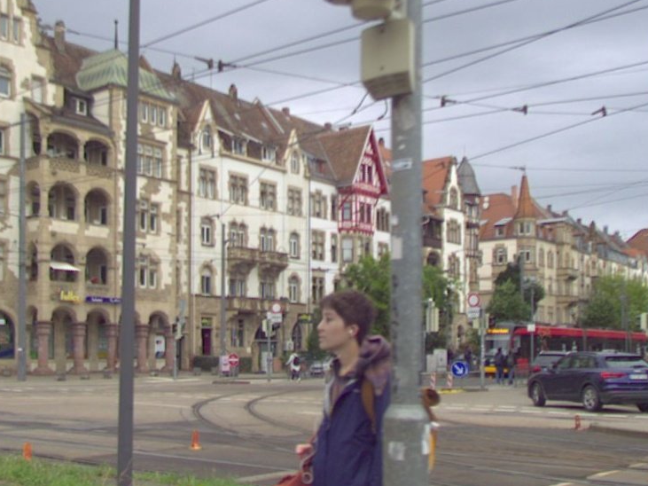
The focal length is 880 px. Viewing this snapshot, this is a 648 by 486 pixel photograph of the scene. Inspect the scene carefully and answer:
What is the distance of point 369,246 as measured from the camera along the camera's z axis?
80.2m

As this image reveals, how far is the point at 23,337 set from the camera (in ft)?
144

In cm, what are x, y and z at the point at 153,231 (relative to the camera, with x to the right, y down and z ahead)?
(-1124, -78, 5750)

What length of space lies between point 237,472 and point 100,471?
1783mm

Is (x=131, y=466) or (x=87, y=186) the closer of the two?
(x=131, y=466)

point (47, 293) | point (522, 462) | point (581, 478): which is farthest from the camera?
point (47, 293)

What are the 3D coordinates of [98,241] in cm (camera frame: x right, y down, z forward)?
(-1386, -13, 5331)

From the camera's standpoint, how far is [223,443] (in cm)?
1495

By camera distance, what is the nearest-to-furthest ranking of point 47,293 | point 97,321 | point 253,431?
point 253,431
point 47,293
point 97,321

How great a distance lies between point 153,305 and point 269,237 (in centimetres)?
1612

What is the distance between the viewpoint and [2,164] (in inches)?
1986

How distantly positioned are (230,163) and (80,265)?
18.0 meters

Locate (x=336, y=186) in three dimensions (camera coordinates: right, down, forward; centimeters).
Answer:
(88, -466, 7819)

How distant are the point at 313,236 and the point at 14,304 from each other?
3072 cm

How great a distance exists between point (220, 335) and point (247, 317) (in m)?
3.38

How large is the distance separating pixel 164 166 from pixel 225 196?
8475mm

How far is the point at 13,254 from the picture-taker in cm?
5060

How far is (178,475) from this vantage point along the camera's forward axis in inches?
426

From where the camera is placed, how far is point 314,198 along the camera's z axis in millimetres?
75589

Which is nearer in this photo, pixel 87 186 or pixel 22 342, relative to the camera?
pixel 22 342

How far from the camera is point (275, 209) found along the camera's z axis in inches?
2801

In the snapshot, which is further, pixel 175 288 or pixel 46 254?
pixel 175 288

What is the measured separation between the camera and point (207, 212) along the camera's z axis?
64.4m
